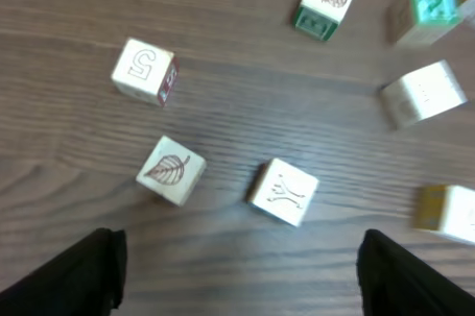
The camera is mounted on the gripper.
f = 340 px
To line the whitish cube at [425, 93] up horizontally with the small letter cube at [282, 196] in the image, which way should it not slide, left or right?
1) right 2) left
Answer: 1) right
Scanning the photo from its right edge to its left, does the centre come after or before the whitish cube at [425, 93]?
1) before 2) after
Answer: 2) after
